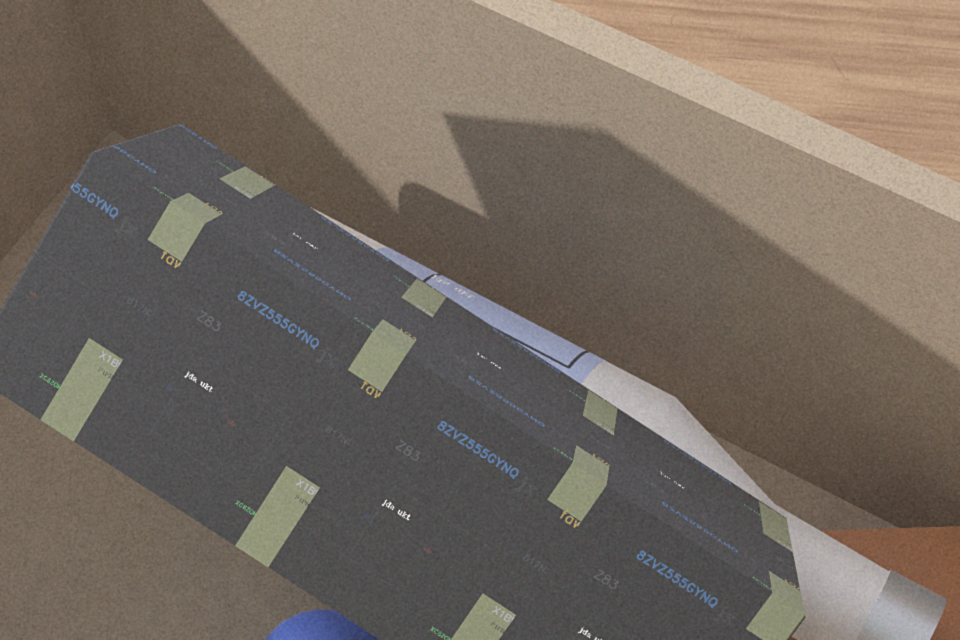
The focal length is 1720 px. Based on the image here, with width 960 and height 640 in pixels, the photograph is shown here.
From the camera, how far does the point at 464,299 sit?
0.51 meters

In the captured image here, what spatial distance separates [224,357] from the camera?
0.40 metres

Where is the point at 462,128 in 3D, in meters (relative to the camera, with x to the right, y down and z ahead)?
(-0.005, -0.057, 0.516)

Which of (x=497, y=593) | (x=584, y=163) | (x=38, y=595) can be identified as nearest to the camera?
(x=497, y=593)

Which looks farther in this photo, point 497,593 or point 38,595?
point 38,595

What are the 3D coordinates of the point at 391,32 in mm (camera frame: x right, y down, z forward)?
(-25, -83, 496)

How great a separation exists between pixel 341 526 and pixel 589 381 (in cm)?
10.7

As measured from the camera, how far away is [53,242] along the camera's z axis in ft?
1.32

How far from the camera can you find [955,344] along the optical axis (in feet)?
1.54

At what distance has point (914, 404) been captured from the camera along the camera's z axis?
0.51 metres

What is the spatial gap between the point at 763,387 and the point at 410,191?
0.13 metres

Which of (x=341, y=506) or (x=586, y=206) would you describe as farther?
(x=586, y=206)

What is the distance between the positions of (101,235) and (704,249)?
18.2 centimetres

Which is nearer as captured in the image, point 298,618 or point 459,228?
point 298,618

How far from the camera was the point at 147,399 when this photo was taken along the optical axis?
1.336ft

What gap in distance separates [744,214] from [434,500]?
5.13 inches

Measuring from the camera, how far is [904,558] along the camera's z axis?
1.676 ft

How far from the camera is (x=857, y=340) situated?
494mm

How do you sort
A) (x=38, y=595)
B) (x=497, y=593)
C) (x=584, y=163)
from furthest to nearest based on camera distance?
1. (x=38, y=595)
2. (x=584, y=163)
3. (x=497, y=593)

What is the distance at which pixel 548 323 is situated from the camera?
1.918 feet

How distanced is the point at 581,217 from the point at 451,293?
0.157ft

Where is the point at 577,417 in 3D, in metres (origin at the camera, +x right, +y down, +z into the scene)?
(0.025, 0.025, 0.436)

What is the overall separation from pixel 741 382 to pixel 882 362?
0.201 ft
